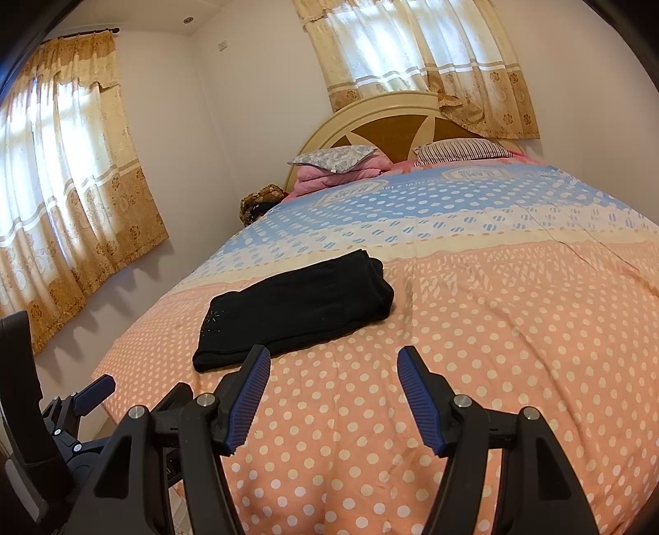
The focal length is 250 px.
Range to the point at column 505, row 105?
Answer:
1.124 m
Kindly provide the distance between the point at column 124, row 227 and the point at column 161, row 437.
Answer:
1.453 m
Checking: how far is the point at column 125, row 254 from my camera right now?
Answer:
1.014 m
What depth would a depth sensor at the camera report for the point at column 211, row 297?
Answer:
0.519 m
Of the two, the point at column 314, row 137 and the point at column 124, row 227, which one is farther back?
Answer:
The point at column 314, row 137
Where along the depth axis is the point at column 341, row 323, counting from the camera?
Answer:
0.299 m
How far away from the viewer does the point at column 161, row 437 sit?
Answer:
0.060 m
